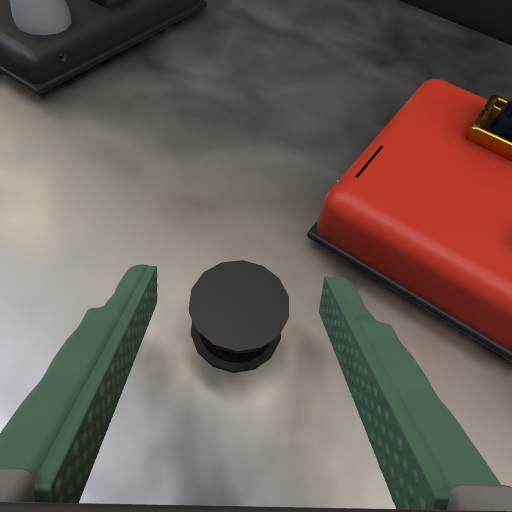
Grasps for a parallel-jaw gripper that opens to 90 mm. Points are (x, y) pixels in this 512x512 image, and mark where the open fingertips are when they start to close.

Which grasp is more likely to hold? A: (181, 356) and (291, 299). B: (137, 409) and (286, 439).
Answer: A

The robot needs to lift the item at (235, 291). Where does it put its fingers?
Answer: [[165, 313], [307, 332]]

